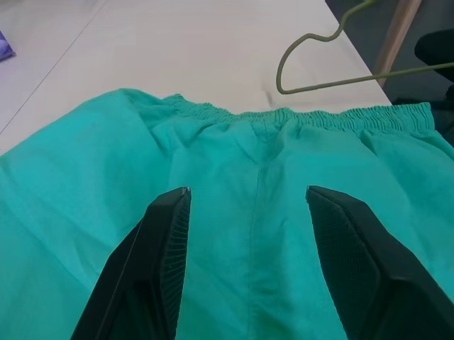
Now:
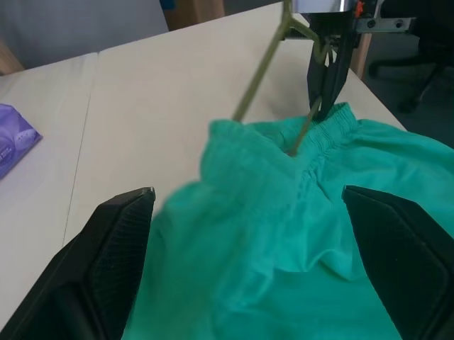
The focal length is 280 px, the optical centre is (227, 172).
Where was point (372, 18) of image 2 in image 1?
out of view
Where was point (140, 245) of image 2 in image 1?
on the gripper
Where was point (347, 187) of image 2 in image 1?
on the gripper
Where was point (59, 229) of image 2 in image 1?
out of view
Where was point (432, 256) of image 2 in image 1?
on the gripper
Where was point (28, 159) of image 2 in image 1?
out of view
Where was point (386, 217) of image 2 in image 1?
on the gripper
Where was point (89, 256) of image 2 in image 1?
on the gripper
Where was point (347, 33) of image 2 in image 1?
out of view
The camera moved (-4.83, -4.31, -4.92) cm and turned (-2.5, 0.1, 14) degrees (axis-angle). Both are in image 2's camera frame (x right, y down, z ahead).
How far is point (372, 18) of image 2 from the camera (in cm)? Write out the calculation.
In image 1: out of view, so can't triangulate
Depth by eye ≈ 21.4 cm
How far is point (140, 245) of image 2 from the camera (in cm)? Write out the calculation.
In image 1: it moves with the camera, so can't triangulate
Depth by eye ≈ 8.3 cm
